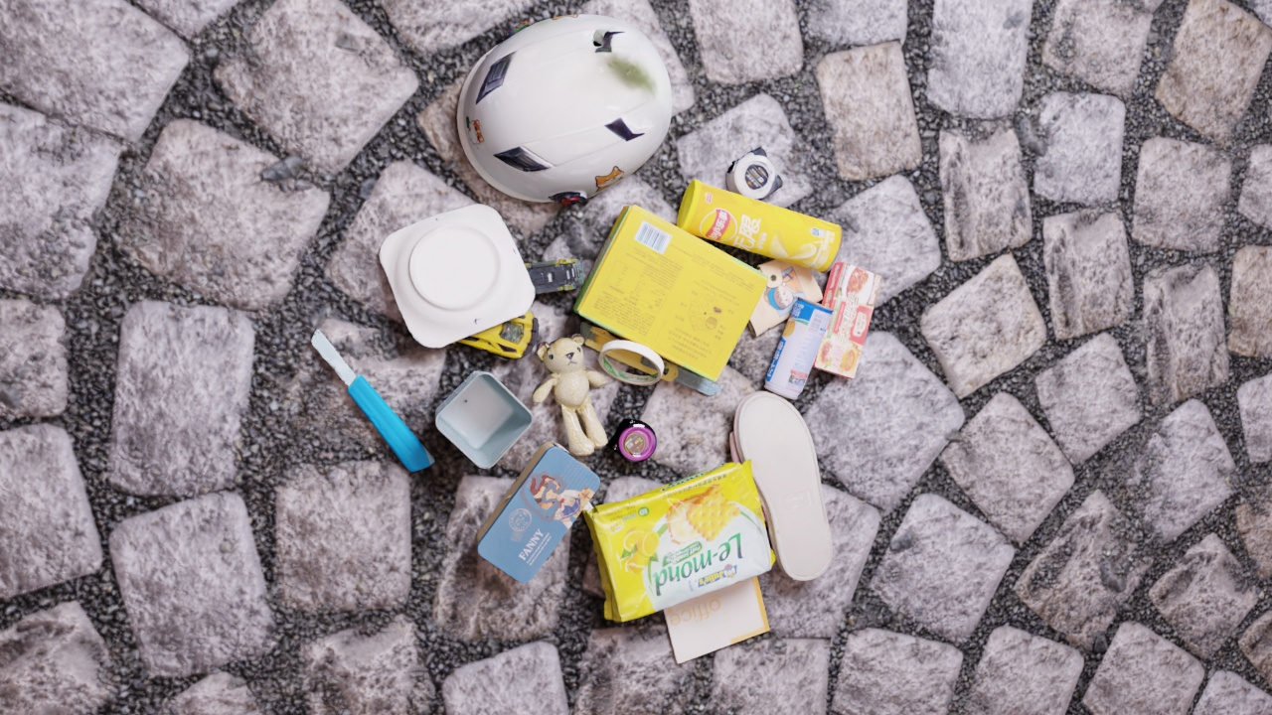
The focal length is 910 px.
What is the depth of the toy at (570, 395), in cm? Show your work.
Edge pixels: (578, 334), (576, 456)
True size across the line of sight ≈ 15.8 cm
Size in the image = √((578 − 576)² + (456 − 334)²) = 122 px
Distance from the camera = focal length × true size / size in the image = 910 × 15.8 / 122 = 117.9 cm
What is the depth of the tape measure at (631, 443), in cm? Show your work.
Edge pixels: (616, 428), (654, 451)
True size across the line of sight ≈ 5.9 cm
Size in the image = √((654 − 616)² + (451 − 428)²) = 44 px
Distance from the camera = focal length × true size / size in the image = 910 × 5.9 / 44 = 122.0 cm
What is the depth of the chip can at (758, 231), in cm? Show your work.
Edge pixels: (680, 202), (838, 252)
True size across the line of sight ≈ 22.0 cm
Size in the image = √((838 − 680)² + (252 − 202)²) = 166 px
Distance from the camera = focal length × true size / size in the image = 910 × 22.0 / 166 = 120.6 cm
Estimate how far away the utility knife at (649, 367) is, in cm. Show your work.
Edge pixels: (580, 332), (714, 395)
True size across the line of sight ≈ 20.0 cm
Size in the image = √((714 − 580)² + (395 − 332)²) = 148 px
Distance from the camera = focal length × true size / size in the image = 910 × 20.0 / 148 = 123.0 cm
